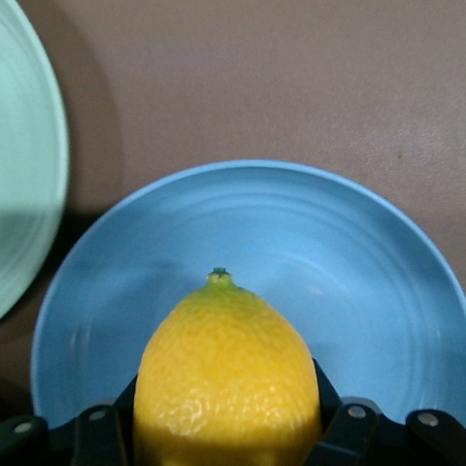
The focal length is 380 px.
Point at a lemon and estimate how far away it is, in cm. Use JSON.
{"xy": [227, 390], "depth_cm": 10.8}
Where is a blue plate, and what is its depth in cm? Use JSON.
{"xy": [371, 295], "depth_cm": 17.6}
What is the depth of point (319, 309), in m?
0.179
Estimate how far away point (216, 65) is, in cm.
17.5
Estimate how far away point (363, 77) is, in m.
0.174
